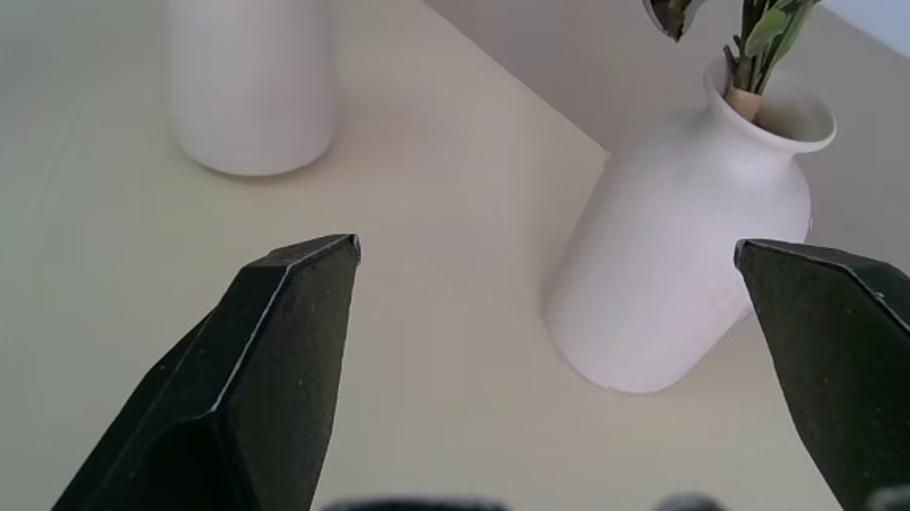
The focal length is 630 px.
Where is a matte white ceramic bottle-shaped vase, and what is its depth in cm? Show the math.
Pixel: (649, 288)
Opposite edges: (576, 367), (796, 84)
Span in pixels = √((796 - 576)² + (367 - 84)²) = 358 px
Real span ≈ 14.8 cm
Depth = focal length × real span / span in pixels = 630 × 14.8 / 358 = 26.0 cm
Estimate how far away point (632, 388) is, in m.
0.277
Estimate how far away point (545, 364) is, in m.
0.280
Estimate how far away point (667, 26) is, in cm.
17.5
